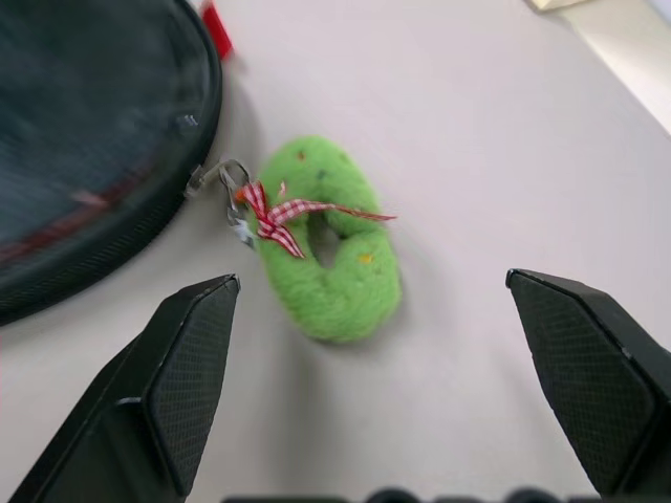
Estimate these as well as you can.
[INFO] point [375, 416] minus point [204, 368] depth (meters): 0.073
[INFO] closer to camera (point [99, 242] vs point [371, 373]): point [99, 242]
[INFO] point [188, 483] camera depth (meters): 0.071
[INFO] more remote of point [253, 176] and point [128, 268]: point [253, 176]
[INFO] straight-line distance point [253, 176] to point [128, 268] (meters): 0.065
